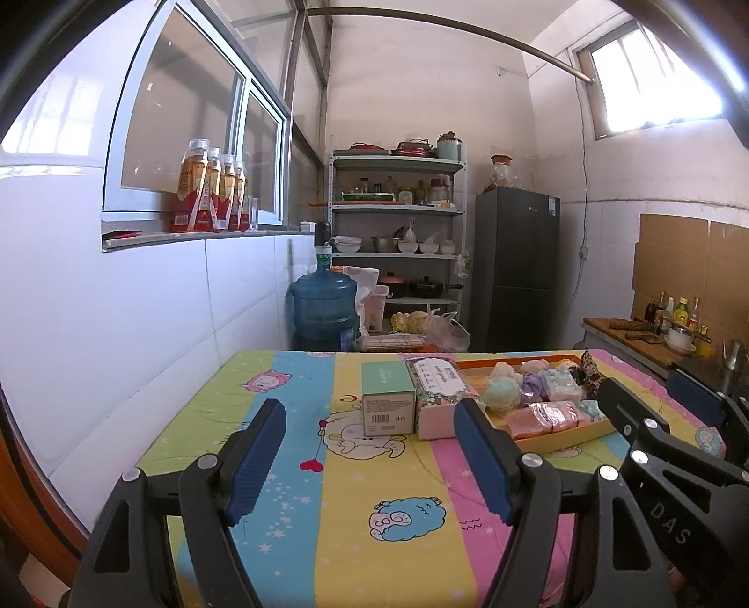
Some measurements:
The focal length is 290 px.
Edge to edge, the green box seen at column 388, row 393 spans 6 cm.
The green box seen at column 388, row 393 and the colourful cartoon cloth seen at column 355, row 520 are 15 cm apart.
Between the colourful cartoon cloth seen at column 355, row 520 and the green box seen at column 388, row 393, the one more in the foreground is the colourful cartoon cloth.
